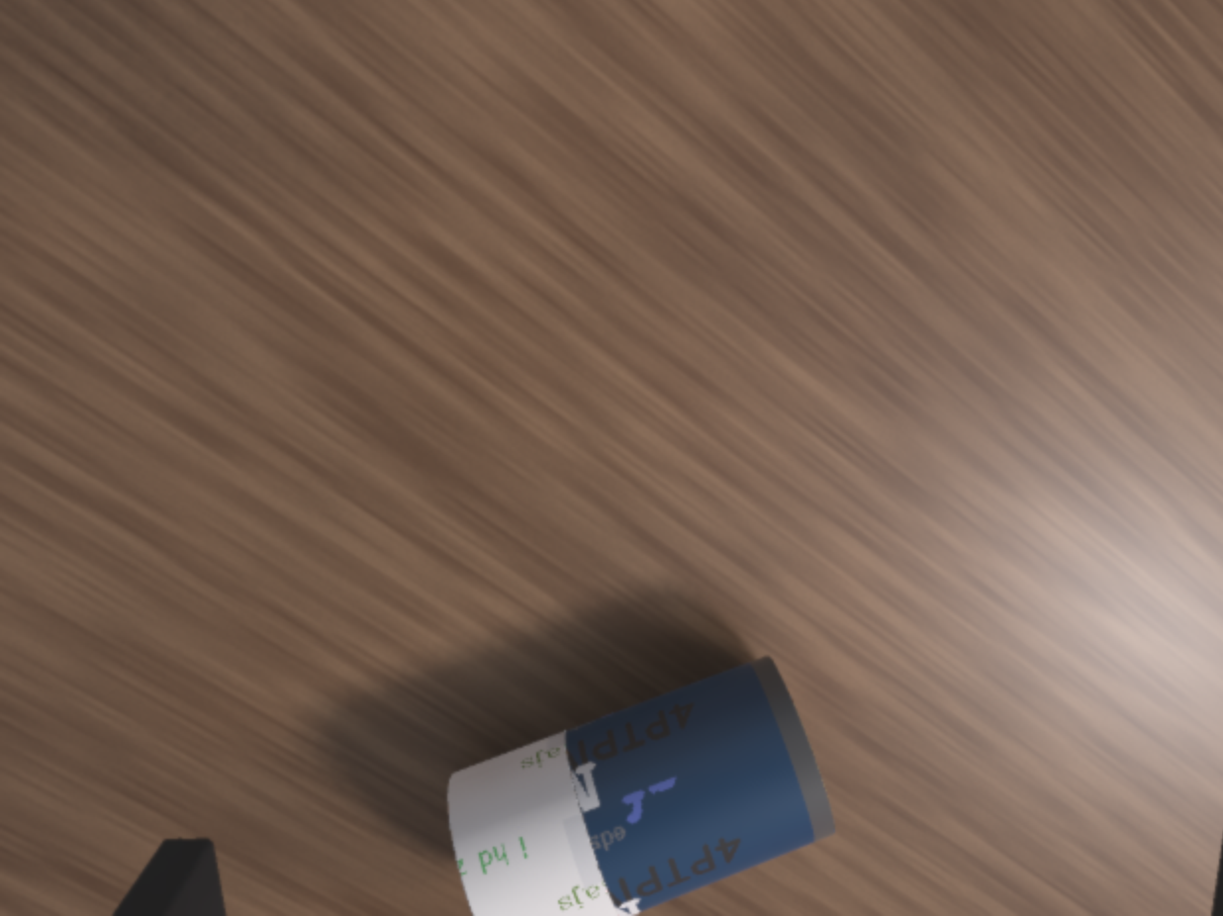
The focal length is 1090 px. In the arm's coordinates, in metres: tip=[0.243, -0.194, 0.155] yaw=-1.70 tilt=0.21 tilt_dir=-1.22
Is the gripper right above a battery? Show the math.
Battery: pixel (642, 802)
Going straight down, the gripper lands at: (601, 502)
Gap right in the image ≈ 0.002 m
Gap up in the image ≈ -0.042 m
Image right, in the arm's axes = (cos(yaw), sin(yaw)) = (cos(-1.70), sin(-1.70)) = (-0.129, -0.992)
Image up, in the arm's axes = (-sin(yaw), cos(yaw)) = (0.992, -0.129)
Move = gap right × image right + gap up × image up = 0.002 × (-0.129, -0.992) + (-0.042) × (0.992, -0.129) = (-0.042, 0.003) m
New position = tip + move = (0.243, -0.194) + (-0.042, 0.003) = (0.201, -0.191) m
Length of the move = √((-0.042)² + 0.003²) = 0.042 m
Lined up (within 0.02 m)? 0.042 ≥ 0.02, so no
